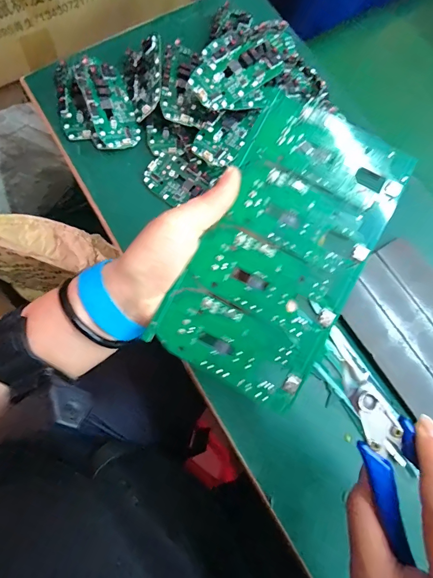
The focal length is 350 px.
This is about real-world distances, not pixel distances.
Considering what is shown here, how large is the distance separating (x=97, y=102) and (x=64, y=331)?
0.24m

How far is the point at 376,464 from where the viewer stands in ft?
0.64

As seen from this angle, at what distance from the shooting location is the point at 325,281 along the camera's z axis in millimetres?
233

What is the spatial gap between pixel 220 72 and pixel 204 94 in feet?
0.09

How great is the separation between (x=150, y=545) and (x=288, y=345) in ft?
0.72

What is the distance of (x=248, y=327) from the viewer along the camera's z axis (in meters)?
0.23

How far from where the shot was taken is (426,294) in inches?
12.71

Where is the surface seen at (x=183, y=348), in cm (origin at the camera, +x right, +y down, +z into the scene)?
(-2.2, 4.0, 23.6)

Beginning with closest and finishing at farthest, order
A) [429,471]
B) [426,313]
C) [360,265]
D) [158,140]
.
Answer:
[429,471] → [360,265] → [426,313] → [158,140]

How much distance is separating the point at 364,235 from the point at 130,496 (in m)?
0.31

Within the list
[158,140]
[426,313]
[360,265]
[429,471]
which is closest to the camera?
[429,471]

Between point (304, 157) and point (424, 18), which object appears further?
point (424, 18)

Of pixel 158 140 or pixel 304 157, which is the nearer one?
pixel 304 157

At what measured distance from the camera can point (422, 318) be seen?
1.035 feet

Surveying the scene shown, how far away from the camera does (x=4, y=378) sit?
0.24 meters

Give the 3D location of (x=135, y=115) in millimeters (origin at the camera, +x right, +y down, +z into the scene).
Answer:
(-86, -182, 367)

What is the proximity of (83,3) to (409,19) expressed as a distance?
43.2cm

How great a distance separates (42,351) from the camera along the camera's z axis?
24.0cm

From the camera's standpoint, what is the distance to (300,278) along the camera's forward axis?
23.4cm

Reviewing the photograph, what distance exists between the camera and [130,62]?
1.241 ft

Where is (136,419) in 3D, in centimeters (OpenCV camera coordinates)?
(-11.4, 18.6, 49.8)

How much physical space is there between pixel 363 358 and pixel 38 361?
0.26m

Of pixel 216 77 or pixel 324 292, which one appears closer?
pixel 324 292
